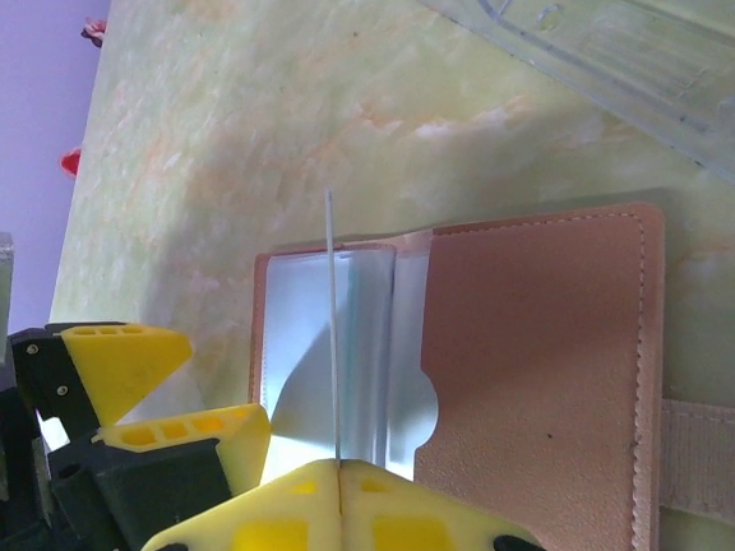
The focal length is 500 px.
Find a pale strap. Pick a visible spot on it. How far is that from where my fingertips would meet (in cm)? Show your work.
Where the fingertips would meet: at (339, 484), depth ≈ 9.3 cm
Pale strap: at (697, 430), depth ≈ 10.0 cm
Ahead = object depth - fingertip depth = 10.0 - 9.3 = 0.7 cm
Right of the fingertips ≈ 7.3 cm
Down from the fingertips ≈ -0.8 cm
Total distance = √(ahead² + right² + down²) = √(0.7² + 7.3² + (-0.8)²) = 7.4 cm
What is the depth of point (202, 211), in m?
0.298
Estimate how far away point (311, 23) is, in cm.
23.6
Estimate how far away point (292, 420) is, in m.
0.187
